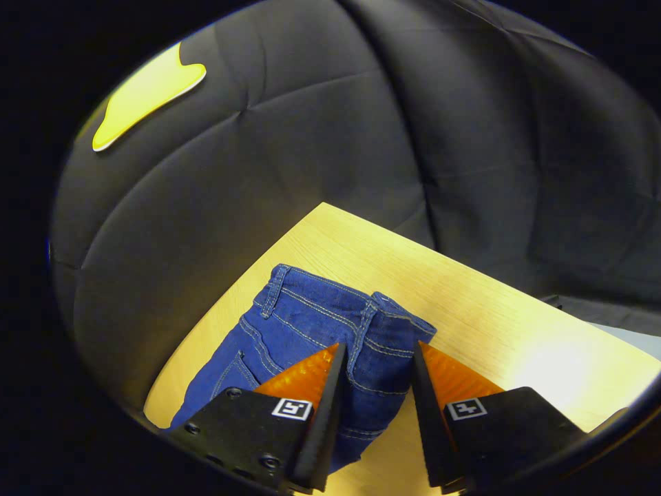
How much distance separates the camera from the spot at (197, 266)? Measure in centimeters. I'd estimate 27.8 centimeters.
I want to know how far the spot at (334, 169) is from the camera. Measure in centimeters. It's roughly 34.1 centimeters from the lens.
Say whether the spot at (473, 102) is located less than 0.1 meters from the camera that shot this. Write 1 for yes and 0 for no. 0
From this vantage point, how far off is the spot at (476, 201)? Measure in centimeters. Depth: 39.1 centimeters.
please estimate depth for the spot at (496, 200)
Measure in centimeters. The spot at (496, 200) sits about 36.3 centimeters away.
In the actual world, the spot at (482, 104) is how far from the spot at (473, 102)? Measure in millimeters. Estimated: 18 millimeters.
